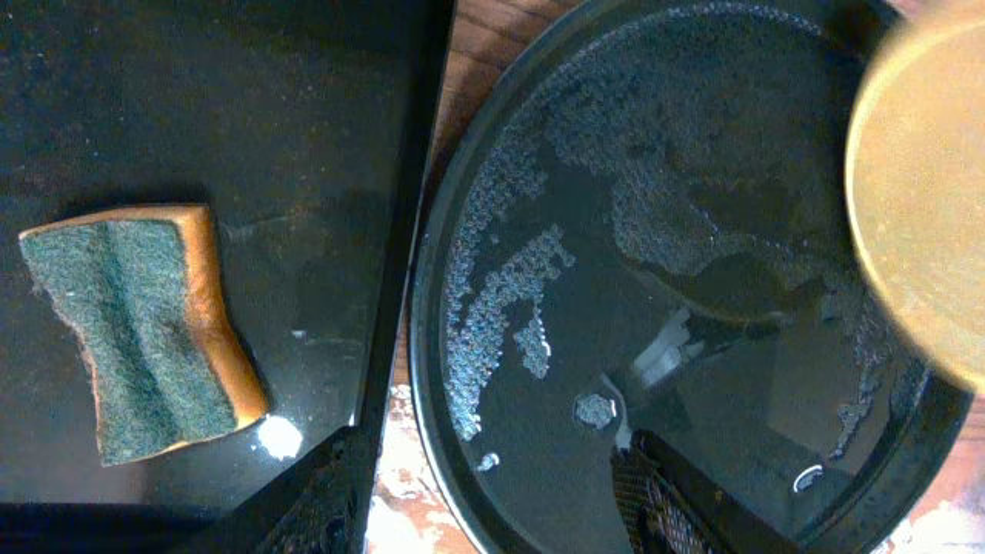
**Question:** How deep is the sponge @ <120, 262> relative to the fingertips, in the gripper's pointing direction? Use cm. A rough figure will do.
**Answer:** 9 cm ahead.

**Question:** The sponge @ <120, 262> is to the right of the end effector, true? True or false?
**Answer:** False

